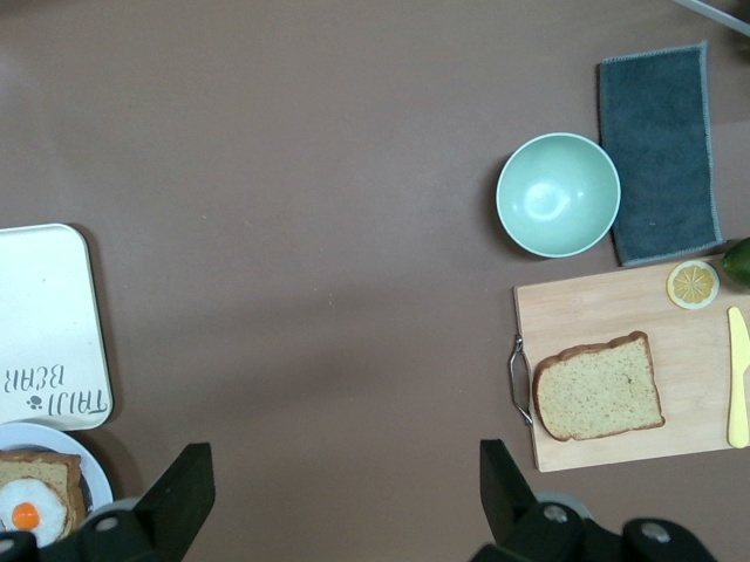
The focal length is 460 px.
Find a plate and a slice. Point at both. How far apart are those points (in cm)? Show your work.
Plate: at (53, 438), depth ≈ 55.8 cm
Slice: at (594, 391), depth ≈ 52.9 cm
Difference across the image ≈ 66.1 cm
Depth difference = 55.8 - 52.9 = 2.9 cm
Distance = √(difference across the image² + depth difference²) = √(66.1² + 2.9²) = 66.2 cm
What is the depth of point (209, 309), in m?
0.568
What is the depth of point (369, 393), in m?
0.570
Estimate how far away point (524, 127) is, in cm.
53.0
